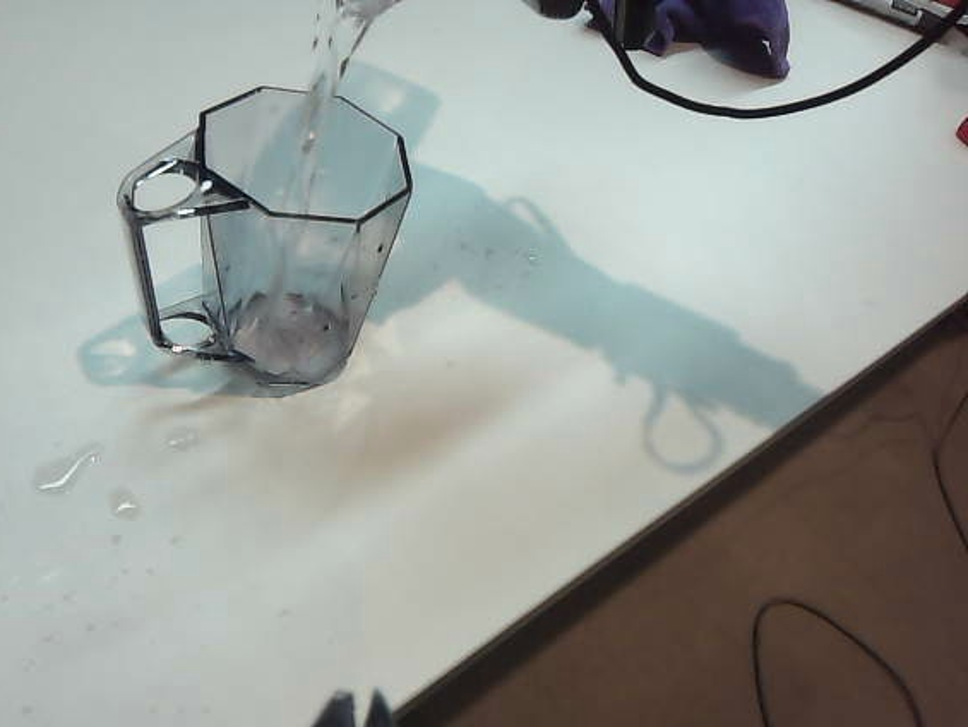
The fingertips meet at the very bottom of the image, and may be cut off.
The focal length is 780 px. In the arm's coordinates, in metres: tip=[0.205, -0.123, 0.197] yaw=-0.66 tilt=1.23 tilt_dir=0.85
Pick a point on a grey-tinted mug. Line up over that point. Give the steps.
Grey-tinted mug: pixel (292, 239)
Going straight down, the gripper lands: below the image
Gap right in the image: about -0.032 m
Gap up in the image: about 0.202 m
Image right, in the arm's axes = (cos(yaw), sin(yaw)) = (cos(-0.66), sin(-0.66)) = (0.790, -0.613)
Image up, in the arm's axes = (-sin(yaw), cos(yaw)) = (0.613, 0.790)
Move = gap right * image right + gap up * image up = -0.032 * (0.790, -0.613) + 0.202 * (0.613, 0.790) = (0.099, 0.179) m
Target = tip + move = (0.205, -0.123) + (0.099, 0.179) = (0.304, 0.056) m
Distance to move = sqrt(0.099^2 + 0.179^2) = 0.205 m
Lined up before moving (within 0.02 m)? 0.205 >= 0.02, so no
